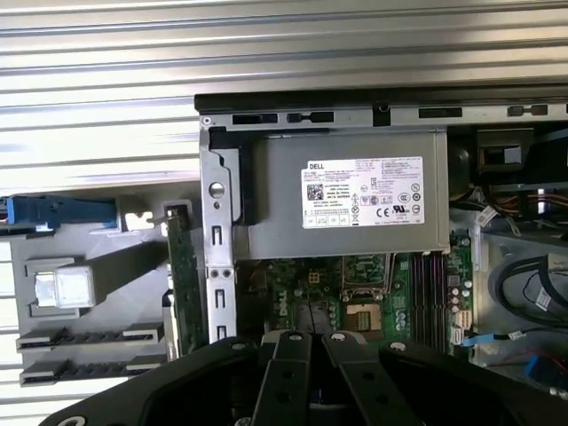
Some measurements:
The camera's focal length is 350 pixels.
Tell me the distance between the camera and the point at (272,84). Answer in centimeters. about 37.1 centimetres
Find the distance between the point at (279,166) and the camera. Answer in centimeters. about 22.1 centimetres
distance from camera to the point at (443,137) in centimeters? about 22.2 centimetres
